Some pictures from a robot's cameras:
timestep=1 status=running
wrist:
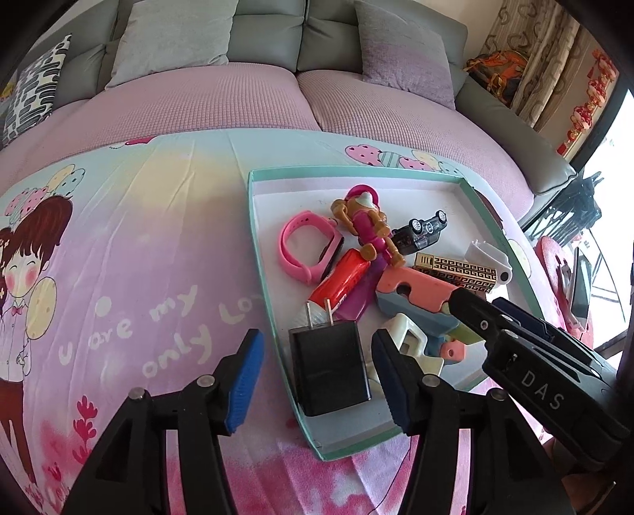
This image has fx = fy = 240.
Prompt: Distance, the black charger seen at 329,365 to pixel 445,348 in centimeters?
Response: ~9.6 centimeters.

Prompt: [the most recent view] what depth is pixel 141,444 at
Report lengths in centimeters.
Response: ~4.4 centimeters.

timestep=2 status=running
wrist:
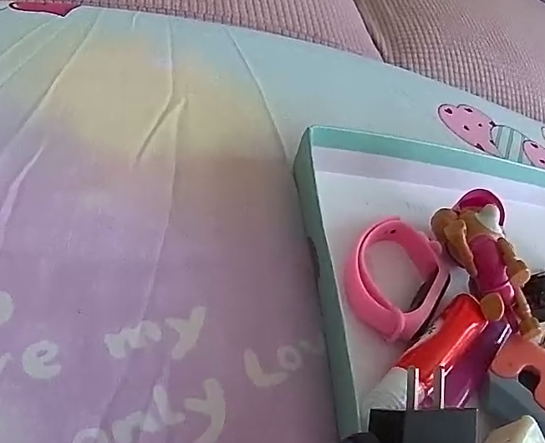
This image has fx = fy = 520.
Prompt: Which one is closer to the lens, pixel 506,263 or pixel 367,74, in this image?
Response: Pixel 506,263.

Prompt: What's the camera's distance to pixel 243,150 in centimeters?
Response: ~28.0 centimeters.

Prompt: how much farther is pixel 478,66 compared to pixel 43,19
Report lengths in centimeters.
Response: ~17.4 centimeters.

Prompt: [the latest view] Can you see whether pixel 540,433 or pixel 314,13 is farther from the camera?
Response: Pixel 314,13.

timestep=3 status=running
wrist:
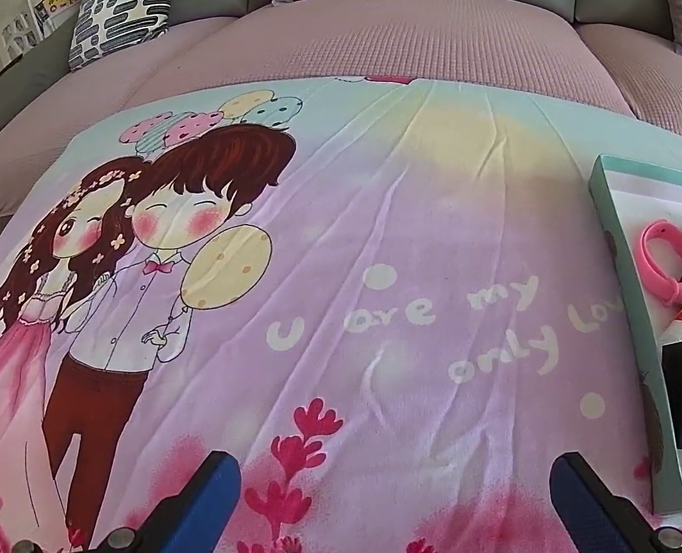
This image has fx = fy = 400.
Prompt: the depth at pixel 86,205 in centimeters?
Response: ~31.5 centimeters.

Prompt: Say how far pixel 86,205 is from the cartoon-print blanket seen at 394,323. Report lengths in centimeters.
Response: ~31.0 centimeters.

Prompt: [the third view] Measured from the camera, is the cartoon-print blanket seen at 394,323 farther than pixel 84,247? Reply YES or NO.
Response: NO.

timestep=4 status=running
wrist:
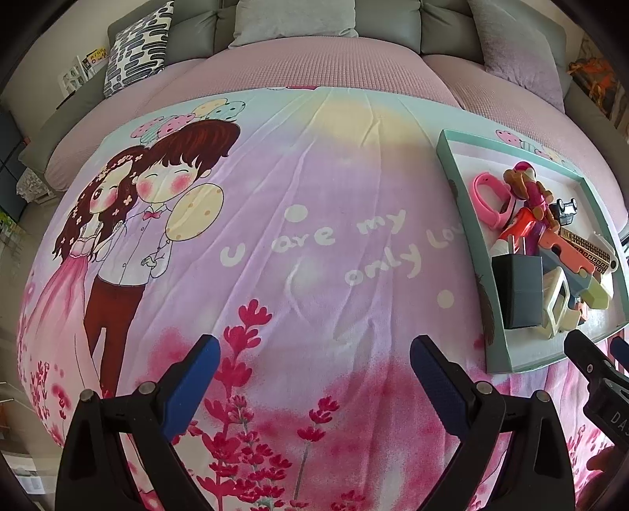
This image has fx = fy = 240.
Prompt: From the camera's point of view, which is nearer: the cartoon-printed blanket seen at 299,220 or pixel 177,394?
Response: Pixel 177,394.

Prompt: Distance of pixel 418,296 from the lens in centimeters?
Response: ~15.8 centimeters.

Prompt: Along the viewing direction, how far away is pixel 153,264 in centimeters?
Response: ~18.1 centimeters.

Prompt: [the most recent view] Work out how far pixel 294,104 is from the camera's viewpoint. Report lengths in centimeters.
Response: ~26.1 centimeters.

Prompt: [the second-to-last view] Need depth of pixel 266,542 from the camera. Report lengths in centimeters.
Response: ~14.1 centimeters.

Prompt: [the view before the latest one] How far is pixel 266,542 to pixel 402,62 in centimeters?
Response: ~46.6 centimeters.

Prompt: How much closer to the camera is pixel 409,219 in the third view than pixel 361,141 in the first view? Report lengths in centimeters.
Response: 8.4 centimeters.

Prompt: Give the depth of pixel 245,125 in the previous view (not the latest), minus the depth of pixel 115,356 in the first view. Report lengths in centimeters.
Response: 21.0 centimeters.

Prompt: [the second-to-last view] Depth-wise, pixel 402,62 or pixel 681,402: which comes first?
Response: Pixel 681,402.

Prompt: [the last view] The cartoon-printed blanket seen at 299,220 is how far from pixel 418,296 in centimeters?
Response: ~10.7 centimeters.

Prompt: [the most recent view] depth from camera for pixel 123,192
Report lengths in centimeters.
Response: ~22.0 centimeters.

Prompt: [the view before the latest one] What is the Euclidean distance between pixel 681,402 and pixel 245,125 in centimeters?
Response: ~37.5 centimeters.

